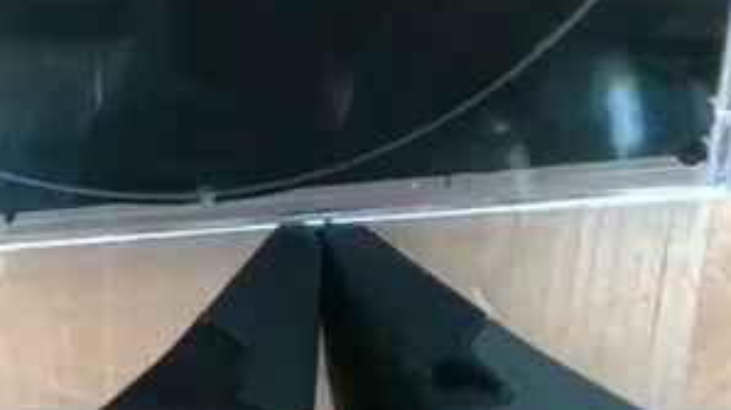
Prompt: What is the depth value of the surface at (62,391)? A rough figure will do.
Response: 11 cm

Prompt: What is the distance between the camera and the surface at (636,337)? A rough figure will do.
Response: 11 cm

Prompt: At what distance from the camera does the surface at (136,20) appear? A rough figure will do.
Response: 10 cm

